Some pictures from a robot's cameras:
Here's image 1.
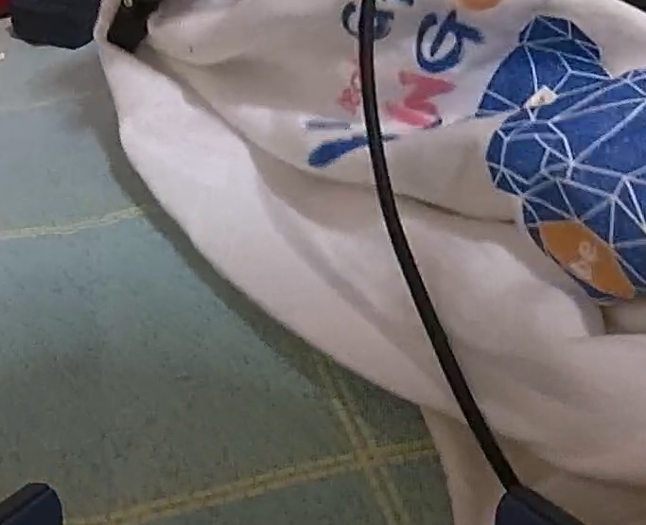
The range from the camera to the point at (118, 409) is 21.0 cm.
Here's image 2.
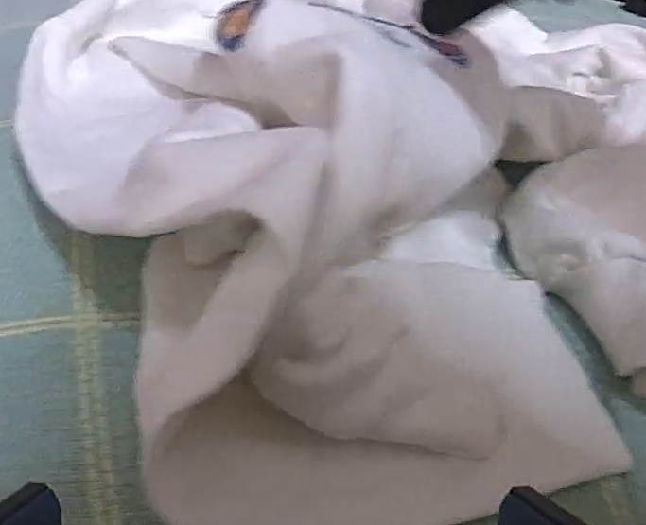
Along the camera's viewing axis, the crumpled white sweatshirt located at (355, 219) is 17.9 cm out.
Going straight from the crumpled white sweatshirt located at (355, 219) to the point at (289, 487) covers 7.8 cm.
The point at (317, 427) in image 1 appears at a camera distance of 20.9 cm.
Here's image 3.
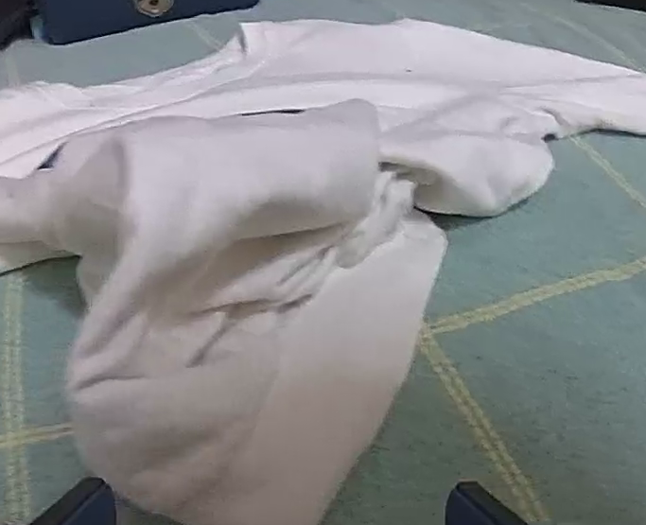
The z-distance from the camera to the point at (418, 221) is 31.7 cm.
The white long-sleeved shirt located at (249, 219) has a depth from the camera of 19.6 cm.
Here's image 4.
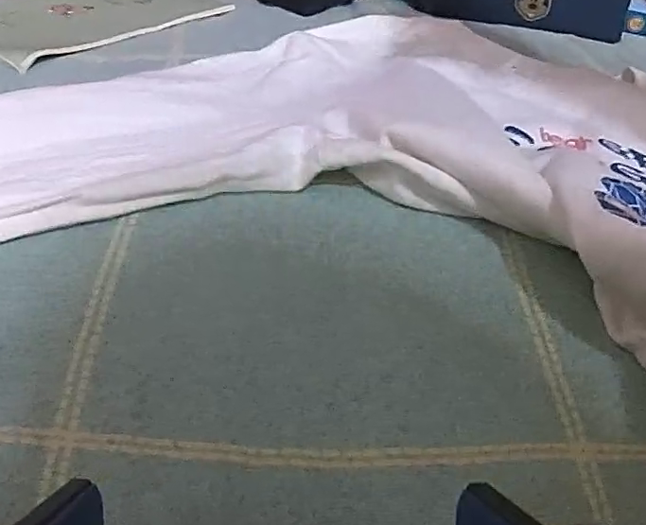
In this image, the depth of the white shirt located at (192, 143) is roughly 33.1 cm.
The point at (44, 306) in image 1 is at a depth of 24.7 cm.
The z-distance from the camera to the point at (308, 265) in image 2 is 18.0 cm.
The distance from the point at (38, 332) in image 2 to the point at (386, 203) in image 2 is 12.5 cm.
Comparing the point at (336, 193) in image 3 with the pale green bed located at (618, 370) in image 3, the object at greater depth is the pale green bed located at (618, 370) in image 3.
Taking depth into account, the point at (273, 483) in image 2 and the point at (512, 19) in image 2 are 38.5 cm apart.
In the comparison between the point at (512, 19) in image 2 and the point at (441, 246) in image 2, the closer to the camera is the point at (441, 246) in image 2.
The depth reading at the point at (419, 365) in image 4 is 23.2 cm.
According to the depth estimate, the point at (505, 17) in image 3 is 59.2 cm from the camera.
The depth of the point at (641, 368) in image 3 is 26.1 cm.
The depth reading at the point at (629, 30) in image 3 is 59.0 cm.
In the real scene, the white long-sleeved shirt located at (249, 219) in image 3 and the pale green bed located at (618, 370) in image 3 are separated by 16.0 cm, point to point.
